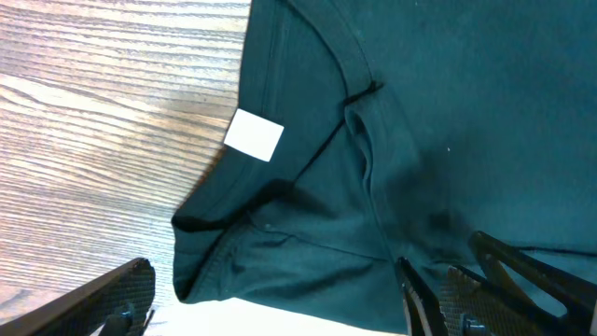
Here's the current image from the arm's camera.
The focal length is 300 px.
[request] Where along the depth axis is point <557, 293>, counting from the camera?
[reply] 14.8 centimetres
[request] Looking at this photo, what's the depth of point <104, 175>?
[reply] 21.7 centimetres
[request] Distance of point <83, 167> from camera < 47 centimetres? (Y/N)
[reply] Y
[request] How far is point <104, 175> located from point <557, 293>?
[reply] 28.3 centimetres
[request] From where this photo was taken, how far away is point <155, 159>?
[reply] 21.7 centimetres
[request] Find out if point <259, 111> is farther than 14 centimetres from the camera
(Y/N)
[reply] Y
